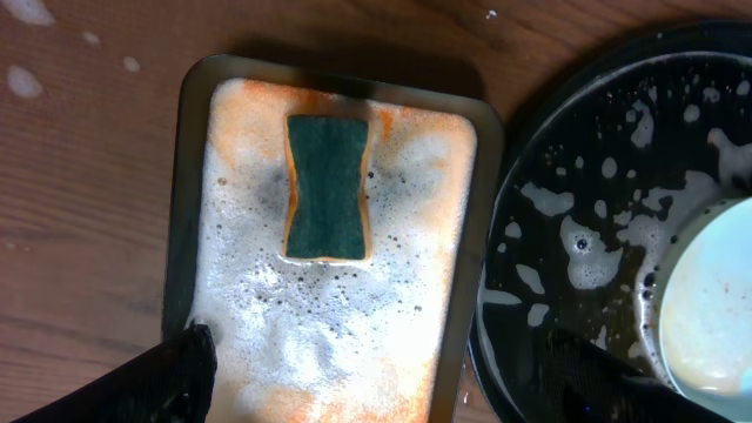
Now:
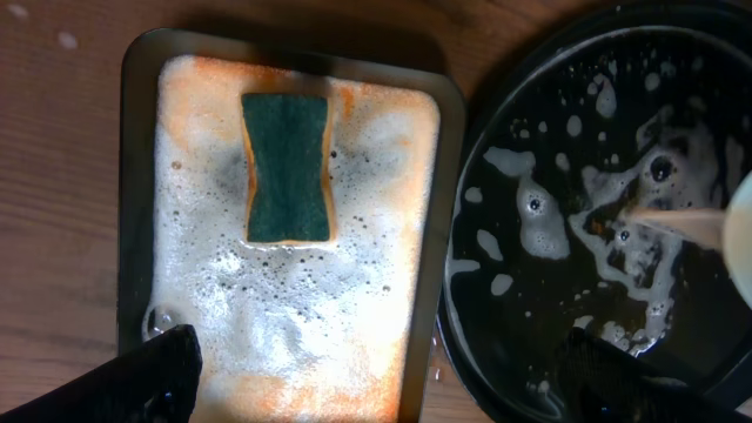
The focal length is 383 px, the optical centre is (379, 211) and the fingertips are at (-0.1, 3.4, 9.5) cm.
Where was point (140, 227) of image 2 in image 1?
[186, 240]
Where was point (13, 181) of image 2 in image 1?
[75, 192]
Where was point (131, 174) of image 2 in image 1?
[181, 189]
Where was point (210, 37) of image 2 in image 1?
[261, 62]
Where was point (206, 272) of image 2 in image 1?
[244, 284]
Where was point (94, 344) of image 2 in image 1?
[138, 349]
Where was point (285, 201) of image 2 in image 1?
[324, 219]
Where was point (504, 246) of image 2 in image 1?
[546, 280]
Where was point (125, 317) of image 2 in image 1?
[168, 325]
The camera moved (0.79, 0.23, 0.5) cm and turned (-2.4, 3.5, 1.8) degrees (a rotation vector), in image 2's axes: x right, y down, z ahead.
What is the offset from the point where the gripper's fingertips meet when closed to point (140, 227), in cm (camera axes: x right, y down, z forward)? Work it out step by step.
Match in image 1: (186, 240)
Lens distortion: small, but the parallax is too slight for a reliable depth
Depth by eye ≈ 22.6 cm
Right of the camera ≈ -14.3 cm
Down from the camera ≈ 0.9 cm
From the fingertips = (right, down, depth) − fingertips = (-14.3, 0.9, 22.6) − (-0.1, 3.4, 9.5) = (-14.2, -2.5, 13.1) cm
Between the fingers? no
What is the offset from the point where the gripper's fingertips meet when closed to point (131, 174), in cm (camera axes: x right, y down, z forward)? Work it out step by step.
Match in image 1: (181, 189)
Lens distortion: small, but the parallax is too slight for a reliable depth
Depth by eye ≈ 21.3 cm
Right of the camera ≈ -14.0 cm
Down from the camera ≈ -2.1 cm
From the fingertips = (right, down, depth) − fingertips = (-14.0, -2.1, 21.3) − (-0.1, 3.4, 9.5) = (-13.9, -5.5, 11.8) cm
Between the fingers? no
